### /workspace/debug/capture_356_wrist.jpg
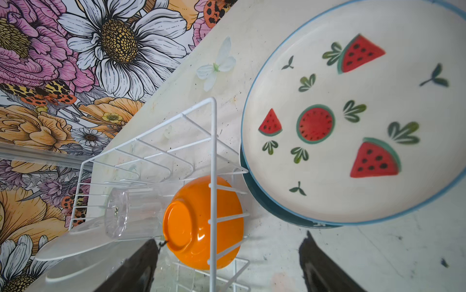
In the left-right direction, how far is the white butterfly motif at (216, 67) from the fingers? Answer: Left 2.0 centimetres
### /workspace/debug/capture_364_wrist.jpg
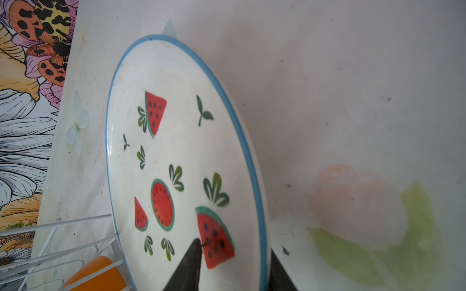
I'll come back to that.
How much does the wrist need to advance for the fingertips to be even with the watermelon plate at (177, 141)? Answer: 6.2 centimetres
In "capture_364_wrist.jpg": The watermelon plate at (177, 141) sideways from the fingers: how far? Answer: Left 4.0 centimetres
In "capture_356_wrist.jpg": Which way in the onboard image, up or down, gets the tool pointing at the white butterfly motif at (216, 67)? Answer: Up
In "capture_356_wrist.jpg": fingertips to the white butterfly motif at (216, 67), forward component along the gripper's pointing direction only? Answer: 33.0 centimetres
